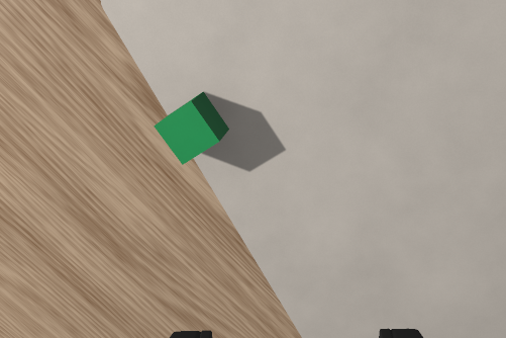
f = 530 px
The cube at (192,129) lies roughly 0.212 meters from the fingertips.
